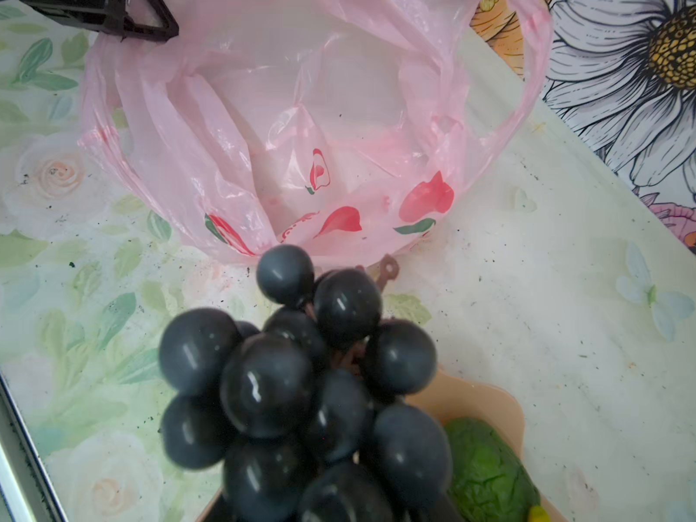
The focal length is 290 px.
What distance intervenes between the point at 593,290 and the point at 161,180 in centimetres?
47.2

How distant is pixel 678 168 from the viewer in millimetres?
430

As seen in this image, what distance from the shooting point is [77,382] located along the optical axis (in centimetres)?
21.5

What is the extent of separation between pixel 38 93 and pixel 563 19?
659 millimetres

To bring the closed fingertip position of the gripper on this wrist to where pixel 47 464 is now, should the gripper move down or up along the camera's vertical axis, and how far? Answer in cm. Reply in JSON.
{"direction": "down", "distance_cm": 8.4}

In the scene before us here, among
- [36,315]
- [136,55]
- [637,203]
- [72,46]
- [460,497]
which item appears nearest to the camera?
[460,497]

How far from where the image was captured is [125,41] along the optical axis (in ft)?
0.844

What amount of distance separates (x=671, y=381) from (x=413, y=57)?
43.2 centimetres

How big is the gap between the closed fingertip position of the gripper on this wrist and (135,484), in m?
0.213

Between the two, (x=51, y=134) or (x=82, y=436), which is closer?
(x=82, y=436)

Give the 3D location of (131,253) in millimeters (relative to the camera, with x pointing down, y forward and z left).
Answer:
(-6, 260, 202)

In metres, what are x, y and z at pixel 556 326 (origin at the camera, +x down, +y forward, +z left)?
(0.069, 0.339, -0.230)

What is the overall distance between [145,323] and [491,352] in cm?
33.3

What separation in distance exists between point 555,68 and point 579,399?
44.4 centimetres

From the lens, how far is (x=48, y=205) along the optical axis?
0.258 metres

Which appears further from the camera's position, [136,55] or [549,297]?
[549,297]

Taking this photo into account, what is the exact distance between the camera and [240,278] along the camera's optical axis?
274 millimetres

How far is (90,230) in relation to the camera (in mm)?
259

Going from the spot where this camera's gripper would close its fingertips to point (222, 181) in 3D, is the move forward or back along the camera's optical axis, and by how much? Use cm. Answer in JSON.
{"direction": "forward", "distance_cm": 11.6}

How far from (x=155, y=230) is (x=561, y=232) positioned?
18.53 inches

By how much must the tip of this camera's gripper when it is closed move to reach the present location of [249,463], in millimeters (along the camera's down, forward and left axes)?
(-14, -31, 15)

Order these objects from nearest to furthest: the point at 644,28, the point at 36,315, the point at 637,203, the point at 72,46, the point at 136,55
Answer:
the point at 36,315, the point at 136,55, the point at 72,46, the point at 644,28, the point at 637,203

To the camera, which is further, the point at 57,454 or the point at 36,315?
the point at 36,315

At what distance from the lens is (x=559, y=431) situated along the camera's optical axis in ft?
0.970

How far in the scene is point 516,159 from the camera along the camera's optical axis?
0.422 metres

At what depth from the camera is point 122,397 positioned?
219 millimetres

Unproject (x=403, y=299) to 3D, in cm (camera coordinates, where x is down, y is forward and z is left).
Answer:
(3.9, 30.6, -5.6)
